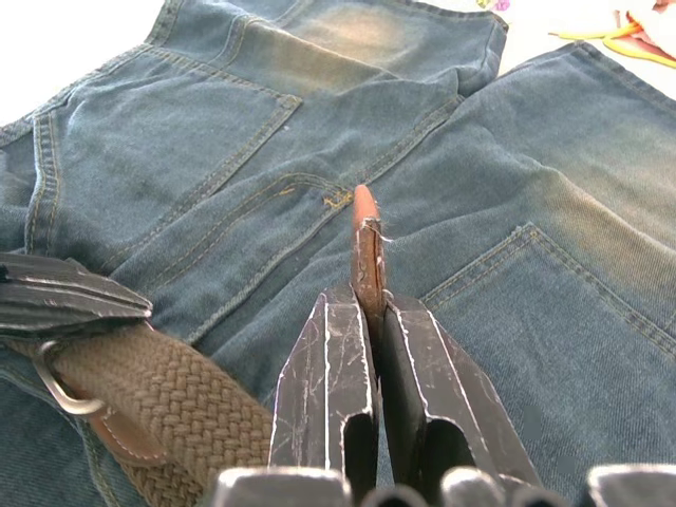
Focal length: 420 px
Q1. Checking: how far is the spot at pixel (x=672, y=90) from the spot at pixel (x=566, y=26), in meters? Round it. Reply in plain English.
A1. A straight line from the spot at pixel (x=672, y=90) to the spot at pixel (x=566, y=26) would be 0.12 meters long.

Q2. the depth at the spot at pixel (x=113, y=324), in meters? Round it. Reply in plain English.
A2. Along the camera's viewing axis, the spot at pixel (x=113, y=324) is 0.16 meters out.

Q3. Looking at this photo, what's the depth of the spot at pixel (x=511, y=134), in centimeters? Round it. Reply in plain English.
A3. The spot at pixel (x=511, y=134) sits 28 centimeters from the camera.

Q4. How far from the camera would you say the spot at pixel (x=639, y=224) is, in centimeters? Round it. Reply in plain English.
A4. Looking through the camera, the spot at pixel (x=639, y=224) is about 24 centimeters away.

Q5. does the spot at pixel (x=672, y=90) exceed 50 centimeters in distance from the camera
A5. no

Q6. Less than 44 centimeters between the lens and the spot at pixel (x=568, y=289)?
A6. yes

